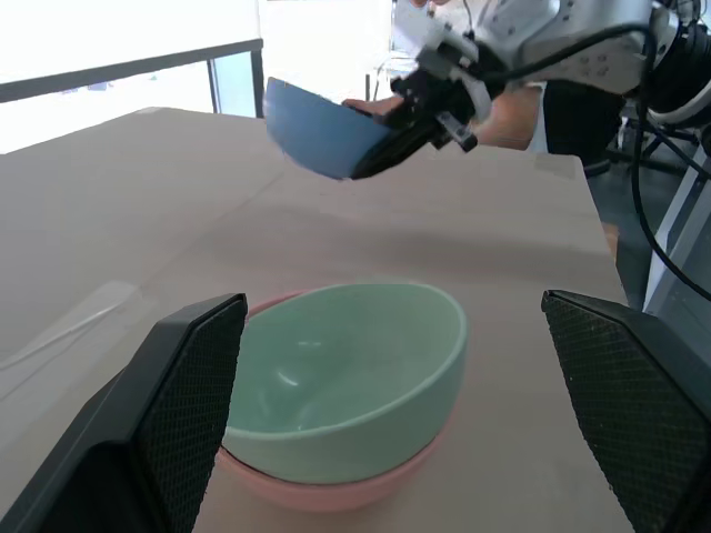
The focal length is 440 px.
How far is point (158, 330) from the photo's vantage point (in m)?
0.075

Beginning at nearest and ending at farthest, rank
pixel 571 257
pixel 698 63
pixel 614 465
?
1. pixel 614 465
2. pixel 698 63
3. pixel 571 257

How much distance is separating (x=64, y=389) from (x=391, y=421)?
247mm

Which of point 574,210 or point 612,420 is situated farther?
point 574,210

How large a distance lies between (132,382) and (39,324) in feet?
1.199

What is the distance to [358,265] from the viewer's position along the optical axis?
0.423 meters

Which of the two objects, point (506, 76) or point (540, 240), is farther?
point (540, 240)

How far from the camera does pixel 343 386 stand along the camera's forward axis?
0.270 m

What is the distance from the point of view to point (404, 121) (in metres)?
0.342

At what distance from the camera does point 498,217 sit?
522 mm

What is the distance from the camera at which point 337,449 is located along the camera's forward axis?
0.539ft

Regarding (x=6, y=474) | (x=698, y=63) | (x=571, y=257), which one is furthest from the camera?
(x=571, y=257)

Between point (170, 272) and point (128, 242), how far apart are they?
8.7 cm

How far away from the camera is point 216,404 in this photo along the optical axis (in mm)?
81

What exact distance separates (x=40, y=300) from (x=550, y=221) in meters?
0.530

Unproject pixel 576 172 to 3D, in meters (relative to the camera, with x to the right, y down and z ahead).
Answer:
(0.330, -0.145, 0.651)

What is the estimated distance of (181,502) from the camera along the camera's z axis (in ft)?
0.219

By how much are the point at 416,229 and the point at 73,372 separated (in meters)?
0.345

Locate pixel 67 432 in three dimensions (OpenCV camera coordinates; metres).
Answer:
(-0.039, 0.022, 0.059)

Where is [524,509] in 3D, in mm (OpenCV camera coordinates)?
(88, 125, 225)

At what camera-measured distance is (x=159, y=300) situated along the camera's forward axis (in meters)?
0.379

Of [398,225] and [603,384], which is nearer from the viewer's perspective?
[603,384]

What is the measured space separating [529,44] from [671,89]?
0.405 feet
